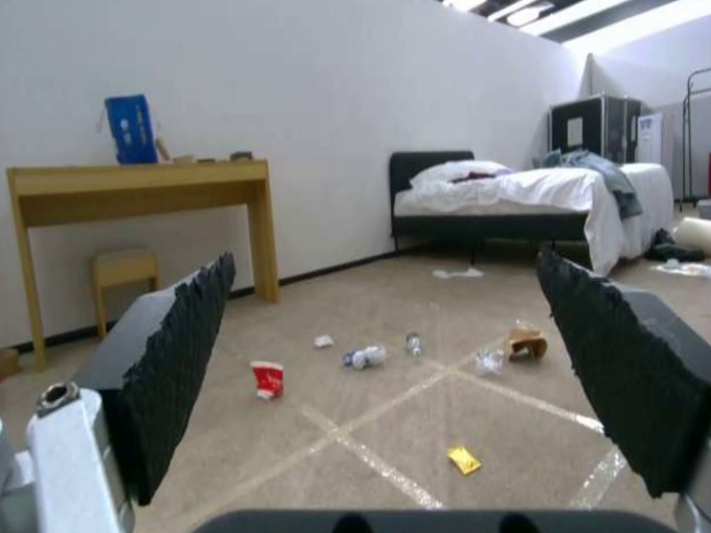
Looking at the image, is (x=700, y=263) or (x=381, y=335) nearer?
(x=381, y=335)

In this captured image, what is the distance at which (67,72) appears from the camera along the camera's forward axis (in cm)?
229.4

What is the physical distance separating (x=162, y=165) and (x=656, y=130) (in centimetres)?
606.2

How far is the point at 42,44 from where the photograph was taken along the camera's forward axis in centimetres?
222.6

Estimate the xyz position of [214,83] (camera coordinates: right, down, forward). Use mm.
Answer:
(-1062, -1038, 2826)

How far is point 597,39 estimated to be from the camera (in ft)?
20.50

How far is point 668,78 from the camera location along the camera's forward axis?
5.51 m

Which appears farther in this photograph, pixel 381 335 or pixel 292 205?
pixel 292 205

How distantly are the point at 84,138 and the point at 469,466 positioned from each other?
2.64 meters

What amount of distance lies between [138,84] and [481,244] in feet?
10.60

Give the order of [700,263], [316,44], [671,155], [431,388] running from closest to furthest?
[431,388], [700,263], [316,44], [671,155]

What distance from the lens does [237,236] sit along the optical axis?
3.00 meters

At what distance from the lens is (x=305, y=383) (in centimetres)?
150.3

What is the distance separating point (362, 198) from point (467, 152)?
1.73 m

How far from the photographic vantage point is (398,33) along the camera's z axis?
3912mm

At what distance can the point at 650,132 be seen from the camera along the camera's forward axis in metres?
5.11

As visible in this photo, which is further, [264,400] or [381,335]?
[381,335]

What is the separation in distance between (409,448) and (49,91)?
2606mm

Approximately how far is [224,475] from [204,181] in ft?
5.74

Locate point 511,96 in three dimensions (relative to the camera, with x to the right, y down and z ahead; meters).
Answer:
(2.191, -1.787, 5.206)

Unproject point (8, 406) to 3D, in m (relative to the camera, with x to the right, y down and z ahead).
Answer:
(-1.463, 0.443, 1.581)

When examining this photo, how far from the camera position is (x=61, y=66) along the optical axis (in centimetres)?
227.9

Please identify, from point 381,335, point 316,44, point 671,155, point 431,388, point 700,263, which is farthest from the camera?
point 671,155
